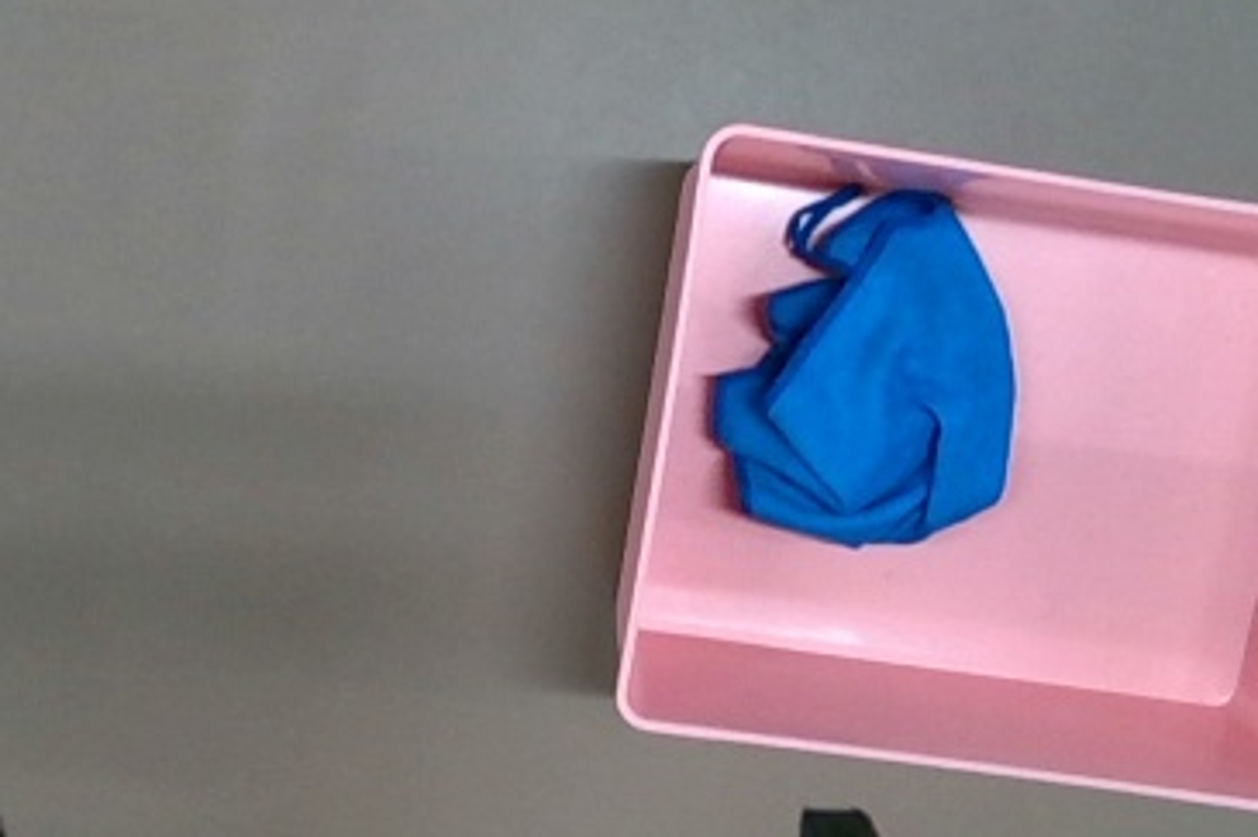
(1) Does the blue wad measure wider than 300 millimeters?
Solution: no
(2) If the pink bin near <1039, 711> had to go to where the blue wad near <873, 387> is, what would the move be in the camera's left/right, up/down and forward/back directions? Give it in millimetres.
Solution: 85 millimeters left, then 150 millimeters up, then 30 millimeters back
